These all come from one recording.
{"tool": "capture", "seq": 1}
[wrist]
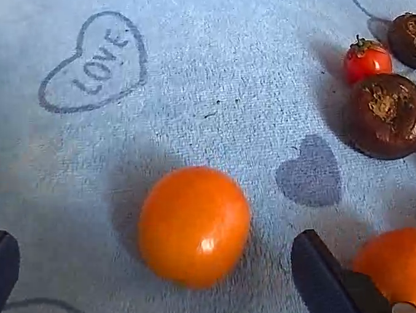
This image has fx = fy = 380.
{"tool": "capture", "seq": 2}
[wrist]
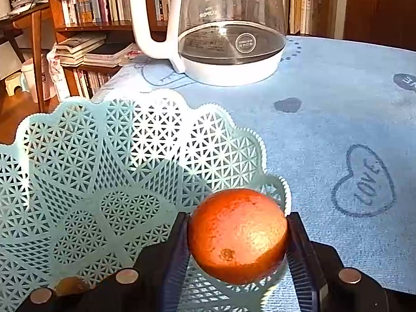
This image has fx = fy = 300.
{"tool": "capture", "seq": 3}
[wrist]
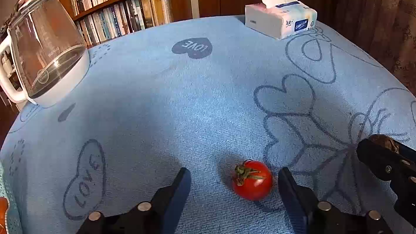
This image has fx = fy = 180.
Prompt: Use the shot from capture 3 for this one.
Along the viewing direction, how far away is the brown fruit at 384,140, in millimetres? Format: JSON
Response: {"result_mm": 109}

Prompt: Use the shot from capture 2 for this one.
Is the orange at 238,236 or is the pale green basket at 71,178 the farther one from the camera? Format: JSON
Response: {"result": "pale green basket"}

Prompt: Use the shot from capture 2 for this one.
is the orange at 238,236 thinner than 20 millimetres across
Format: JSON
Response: {"result": false}

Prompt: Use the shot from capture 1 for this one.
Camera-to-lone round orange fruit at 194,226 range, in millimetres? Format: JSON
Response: {"result_mm": 111}

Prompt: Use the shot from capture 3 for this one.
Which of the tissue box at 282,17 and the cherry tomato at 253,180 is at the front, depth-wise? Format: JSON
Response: {"result": "cherry tomato"}

